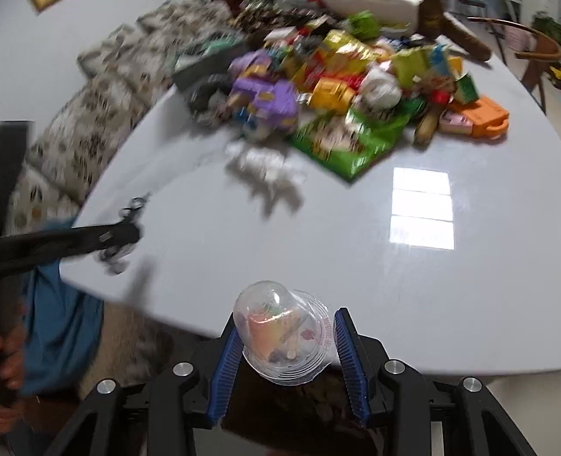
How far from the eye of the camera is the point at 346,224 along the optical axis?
0.743 ft

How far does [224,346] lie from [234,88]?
30.9cm

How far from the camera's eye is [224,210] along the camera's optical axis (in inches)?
10.96

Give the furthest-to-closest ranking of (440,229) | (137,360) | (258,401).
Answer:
(137,360)
(258,401)
(440,229)

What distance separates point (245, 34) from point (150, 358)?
41.93 inches

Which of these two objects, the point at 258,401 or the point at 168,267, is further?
the point at 258,401

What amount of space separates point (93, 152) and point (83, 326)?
3.287ft

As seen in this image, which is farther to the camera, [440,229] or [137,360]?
[137,360]

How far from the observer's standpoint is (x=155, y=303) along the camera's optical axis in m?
0.240

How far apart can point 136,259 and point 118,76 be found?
1618 millimetres

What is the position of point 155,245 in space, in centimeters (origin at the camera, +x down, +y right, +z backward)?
(1.8, -14.4, -28.3)

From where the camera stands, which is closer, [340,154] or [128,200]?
[340,154]

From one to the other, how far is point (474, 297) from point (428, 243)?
60 millimetres

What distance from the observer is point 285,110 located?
26.2cm

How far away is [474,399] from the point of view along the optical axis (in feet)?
0.157

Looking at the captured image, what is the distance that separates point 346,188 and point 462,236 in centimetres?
11.8

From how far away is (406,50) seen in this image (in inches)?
9.38

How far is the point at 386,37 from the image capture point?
364 mm

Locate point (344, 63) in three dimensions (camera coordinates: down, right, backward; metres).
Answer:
(-0.217, 0.079, -0.292)

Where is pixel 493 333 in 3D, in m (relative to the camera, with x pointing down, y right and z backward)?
(0.074, 0.159, -0.139)

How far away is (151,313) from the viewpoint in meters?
0.235

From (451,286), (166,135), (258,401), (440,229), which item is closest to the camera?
(451,286)

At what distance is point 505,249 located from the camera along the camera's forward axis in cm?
16.9
